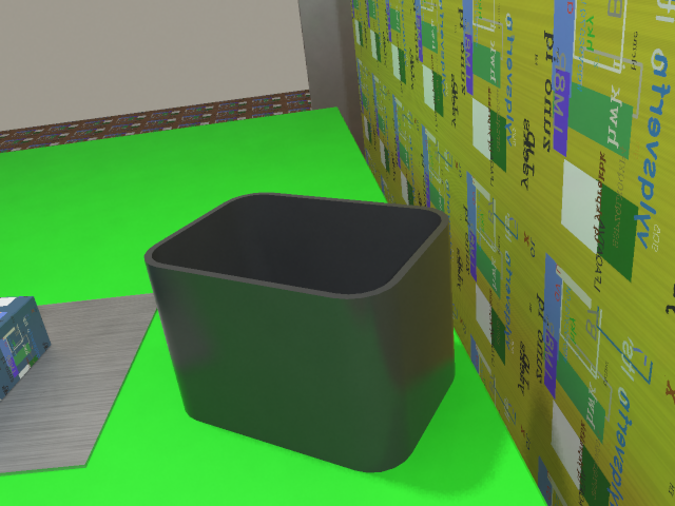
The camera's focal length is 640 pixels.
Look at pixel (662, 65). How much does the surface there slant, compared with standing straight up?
0°
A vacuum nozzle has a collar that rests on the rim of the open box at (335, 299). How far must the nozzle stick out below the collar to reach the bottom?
12 cm
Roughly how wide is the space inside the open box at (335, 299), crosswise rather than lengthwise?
12 cm
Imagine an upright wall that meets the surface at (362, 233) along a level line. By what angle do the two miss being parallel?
0°
